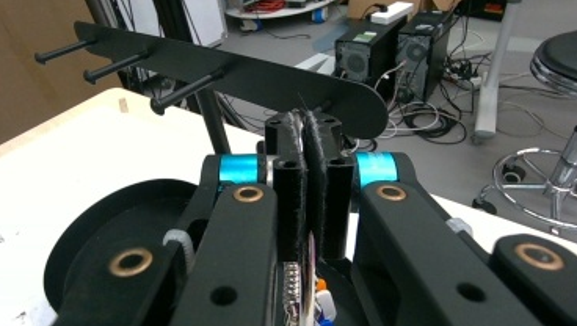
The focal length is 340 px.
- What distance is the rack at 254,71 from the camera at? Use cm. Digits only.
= 16.2
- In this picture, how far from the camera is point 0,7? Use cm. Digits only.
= 133.1
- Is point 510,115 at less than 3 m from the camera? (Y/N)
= Y
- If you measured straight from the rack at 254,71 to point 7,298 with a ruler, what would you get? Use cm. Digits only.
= 31.9
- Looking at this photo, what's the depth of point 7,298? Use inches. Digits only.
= 11.6
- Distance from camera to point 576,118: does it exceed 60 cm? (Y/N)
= Y
